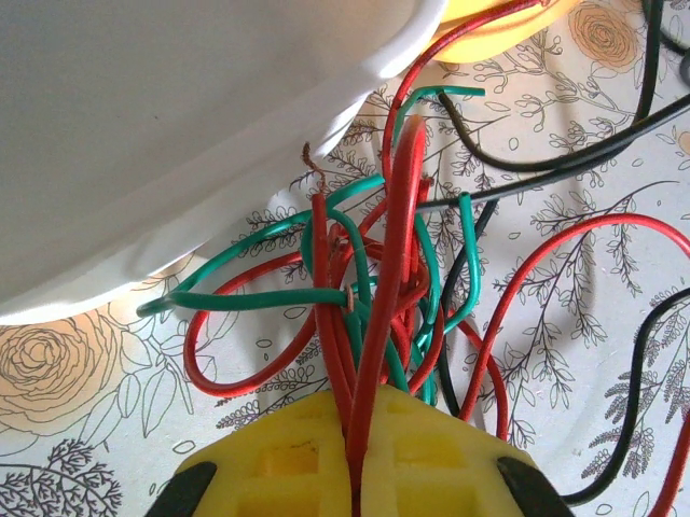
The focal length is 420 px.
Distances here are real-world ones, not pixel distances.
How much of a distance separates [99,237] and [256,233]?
44 millimetres

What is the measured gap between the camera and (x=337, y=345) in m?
0.077

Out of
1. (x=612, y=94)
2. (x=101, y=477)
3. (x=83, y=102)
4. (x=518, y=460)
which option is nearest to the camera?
(x=518, y=460)

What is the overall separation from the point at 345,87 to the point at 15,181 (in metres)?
0.102

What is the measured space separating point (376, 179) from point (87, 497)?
0.405ft

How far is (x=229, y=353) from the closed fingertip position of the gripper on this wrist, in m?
0.047

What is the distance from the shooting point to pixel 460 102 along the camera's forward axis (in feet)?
0.550

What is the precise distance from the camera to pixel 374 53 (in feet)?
0.275

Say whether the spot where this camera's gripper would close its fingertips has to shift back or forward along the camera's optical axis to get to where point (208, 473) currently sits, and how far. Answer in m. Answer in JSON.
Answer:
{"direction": "back", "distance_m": 0.033}

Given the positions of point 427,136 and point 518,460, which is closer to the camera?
point 518,460

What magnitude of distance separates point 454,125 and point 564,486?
0.435 ft

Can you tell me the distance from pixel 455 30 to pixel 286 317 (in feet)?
0.380

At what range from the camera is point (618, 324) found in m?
0.157

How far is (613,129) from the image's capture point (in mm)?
184

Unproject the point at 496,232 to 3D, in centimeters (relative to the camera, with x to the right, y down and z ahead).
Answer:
(5.5, -1.0, 15.5)

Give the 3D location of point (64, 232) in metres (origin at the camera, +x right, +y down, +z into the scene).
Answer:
(-0.081, -0.008, 0.118)

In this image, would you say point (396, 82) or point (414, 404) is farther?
point (396, 82)

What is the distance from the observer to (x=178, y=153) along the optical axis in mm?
133

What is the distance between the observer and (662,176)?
0.184m

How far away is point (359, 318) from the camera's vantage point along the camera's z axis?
0.081m

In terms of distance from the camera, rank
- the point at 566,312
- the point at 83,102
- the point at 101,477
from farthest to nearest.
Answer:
the point at 566,312 > the point at 83,102 > the point at 101,477

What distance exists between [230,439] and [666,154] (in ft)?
0.709

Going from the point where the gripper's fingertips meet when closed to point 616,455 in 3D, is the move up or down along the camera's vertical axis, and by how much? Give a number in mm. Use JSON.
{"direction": "down", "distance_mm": 32}

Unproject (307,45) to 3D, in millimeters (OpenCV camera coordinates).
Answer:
(-15, -79, 154)

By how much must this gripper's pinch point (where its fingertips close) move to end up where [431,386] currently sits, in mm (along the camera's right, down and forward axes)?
(24, 5, 38)

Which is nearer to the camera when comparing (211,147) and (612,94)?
(211,147)

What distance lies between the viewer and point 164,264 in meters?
0.122
